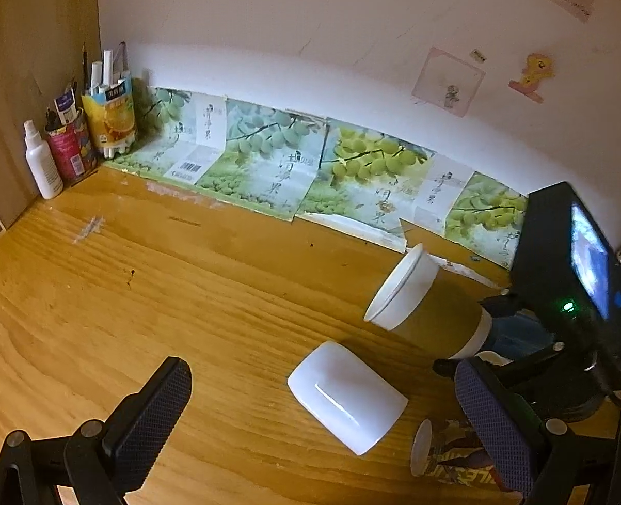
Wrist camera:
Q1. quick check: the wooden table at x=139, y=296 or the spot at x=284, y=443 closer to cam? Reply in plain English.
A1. In this photo, of the wooden table at x=139, y=296 and the spot at x=284, y=443, the one closer to the camera is the spot at x=284, y=443.

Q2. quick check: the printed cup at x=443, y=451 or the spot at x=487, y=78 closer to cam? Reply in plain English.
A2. In this photo, of the printed cup at x=443, y=451 and the spot at x=487, y=78, the one closer to the camera is the printed cup at x=443, y=451.

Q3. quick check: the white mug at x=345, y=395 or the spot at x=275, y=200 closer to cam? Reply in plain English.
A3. In this photo, of the white mug at x=345, y=395 and the spot at x=275, y=200, the one closer to the camera is the white mug at x=345, y=395.

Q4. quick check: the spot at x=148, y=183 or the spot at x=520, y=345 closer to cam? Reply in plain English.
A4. In this photo, of the spot at x=148, y=183 and the spot at x=520, y=345, the one closer to the camera is the spot at x=520, y=345.

